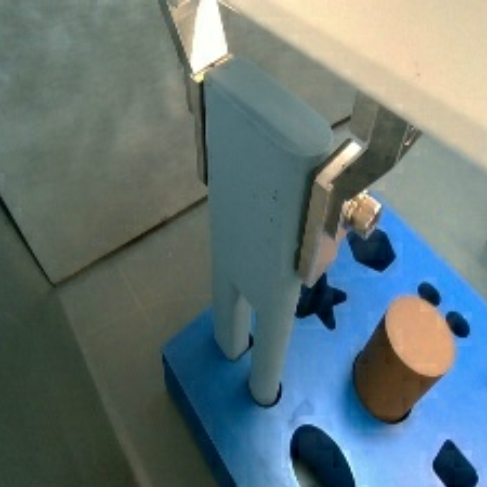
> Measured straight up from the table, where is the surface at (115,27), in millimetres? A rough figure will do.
111 millimetres
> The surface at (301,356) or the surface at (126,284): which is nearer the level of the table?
The surface at (126,284)
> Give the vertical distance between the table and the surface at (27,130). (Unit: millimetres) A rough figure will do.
78 millimetres
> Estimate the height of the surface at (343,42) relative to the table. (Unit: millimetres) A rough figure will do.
224 millimetres
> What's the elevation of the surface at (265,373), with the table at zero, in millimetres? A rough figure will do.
81 millimetres
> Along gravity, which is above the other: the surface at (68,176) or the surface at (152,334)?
The surface at (68,176)
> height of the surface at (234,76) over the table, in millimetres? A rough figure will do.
193 millimetres
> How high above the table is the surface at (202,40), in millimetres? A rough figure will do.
197 millimetres
